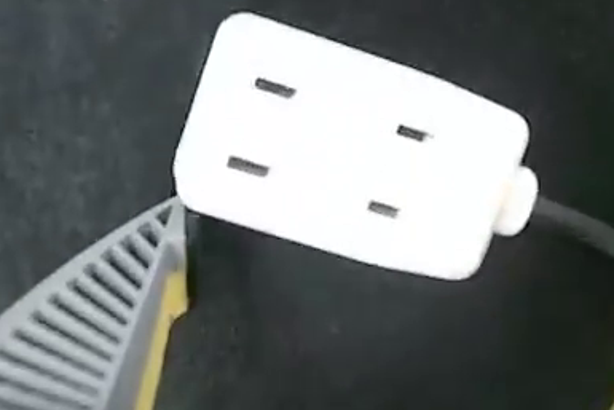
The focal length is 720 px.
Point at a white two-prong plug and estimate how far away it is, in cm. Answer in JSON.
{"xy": [319, 144], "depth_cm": 10.5}
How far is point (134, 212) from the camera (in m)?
0.126
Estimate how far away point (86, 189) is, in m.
0.125
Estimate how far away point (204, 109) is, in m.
0.105
